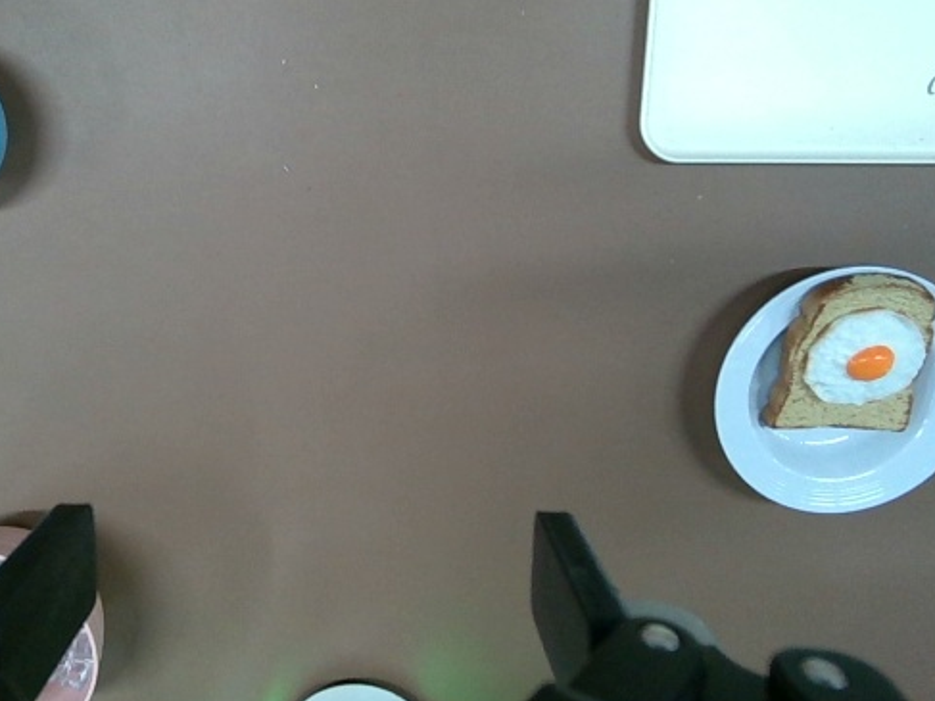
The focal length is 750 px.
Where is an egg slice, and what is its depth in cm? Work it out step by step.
Location: (866, 356)
Opposite edges: (807, 367), (924, 346)
Span in pixels = sqrt((924 - 807)^2 + (367 - 346)^2) = 119 px
Real span ≈ 9.1 cm
Depth = focal length * real span / span in pixels = 750 * 9.1 / 119 = 57.4 cm
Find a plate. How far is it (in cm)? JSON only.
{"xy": [824, 471], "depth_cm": 64.4}
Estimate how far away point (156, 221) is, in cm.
62.6
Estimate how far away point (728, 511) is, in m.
0.68
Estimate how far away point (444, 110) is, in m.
0.60
